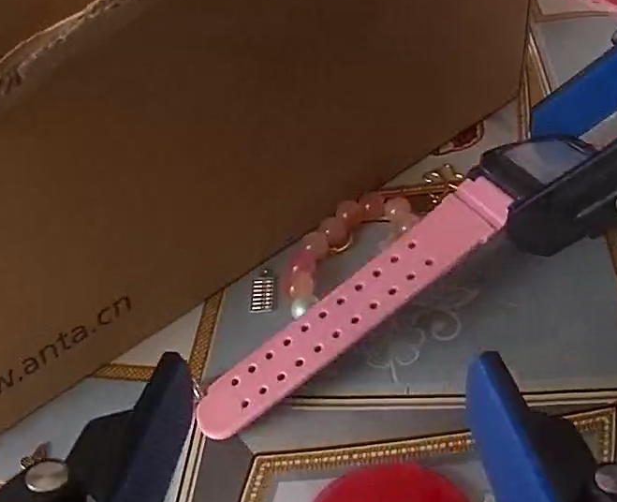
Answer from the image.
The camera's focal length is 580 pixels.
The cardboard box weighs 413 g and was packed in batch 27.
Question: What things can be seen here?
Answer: A brown cardboard box, a pink strap with a dark watch-like face, a beaded bracelet with small charms, a round red object, blue and black gripper parts and a patterned surface.

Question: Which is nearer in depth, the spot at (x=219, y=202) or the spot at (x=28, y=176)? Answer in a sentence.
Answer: The spot at (x=28, y=176) is in front.

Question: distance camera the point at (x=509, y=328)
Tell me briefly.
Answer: 0.177 meters, roughly.

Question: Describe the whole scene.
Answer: A brown cardboard box stands on a grey patterned surface with gold-coloured borders. In front of it, a pink strap attached to a dark watch-like piece stretches across a beaded bracelet. Blue and black gripper fingers show at the lower edge, with part of a round red object between them.

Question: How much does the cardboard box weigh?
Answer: 413 g

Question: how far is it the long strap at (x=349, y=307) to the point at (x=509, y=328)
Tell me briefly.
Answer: Around 0.056 meters, point to point.

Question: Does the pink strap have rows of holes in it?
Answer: Yes, it does.

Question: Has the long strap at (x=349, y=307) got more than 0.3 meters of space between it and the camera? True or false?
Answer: False.

